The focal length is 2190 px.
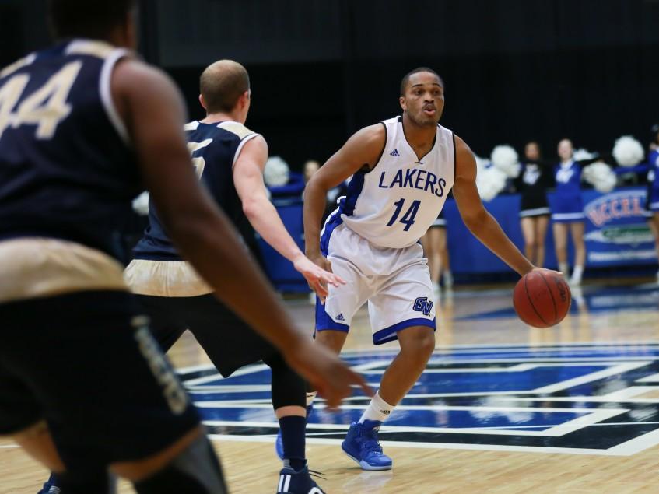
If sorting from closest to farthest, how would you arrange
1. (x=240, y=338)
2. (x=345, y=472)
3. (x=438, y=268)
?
1. (x=240, y=338)
2. (x=345, y=472)
3. (x=438, y=268)

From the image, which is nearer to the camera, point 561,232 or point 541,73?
point 561,232

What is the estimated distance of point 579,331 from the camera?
19.1 m

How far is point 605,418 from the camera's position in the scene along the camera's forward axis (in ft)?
36.6

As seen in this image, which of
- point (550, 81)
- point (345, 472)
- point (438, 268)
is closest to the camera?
point (345, 472)

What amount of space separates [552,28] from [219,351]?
28.7 meters

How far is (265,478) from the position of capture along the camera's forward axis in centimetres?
940

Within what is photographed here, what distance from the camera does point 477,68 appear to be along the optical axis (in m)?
37.5

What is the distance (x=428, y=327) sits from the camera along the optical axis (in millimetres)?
9983

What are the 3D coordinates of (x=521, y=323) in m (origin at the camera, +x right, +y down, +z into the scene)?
(1.84, 0.73, 20.98)

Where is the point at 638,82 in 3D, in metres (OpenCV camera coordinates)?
(5.10, -2.71, 36.11)

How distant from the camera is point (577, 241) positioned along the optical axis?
96.0 feet

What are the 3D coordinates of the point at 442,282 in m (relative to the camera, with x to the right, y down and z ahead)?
(1.67, 0.53, 32.31)

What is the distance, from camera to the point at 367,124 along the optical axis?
38185 mm

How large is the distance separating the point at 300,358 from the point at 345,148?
6107mm

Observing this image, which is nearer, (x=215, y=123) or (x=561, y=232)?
(x=215, y=123)

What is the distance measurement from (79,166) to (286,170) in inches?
1191

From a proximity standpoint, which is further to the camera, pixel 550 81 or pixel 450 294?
pixel 550 81

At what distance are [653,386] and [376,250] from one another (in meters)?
3.15

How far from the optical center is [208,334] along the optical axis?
8252 millimetres

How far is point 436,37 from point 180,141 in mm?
33807

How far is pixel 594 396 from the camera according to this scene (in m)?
12.5

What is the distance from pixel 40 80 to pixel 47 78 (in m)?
0.02
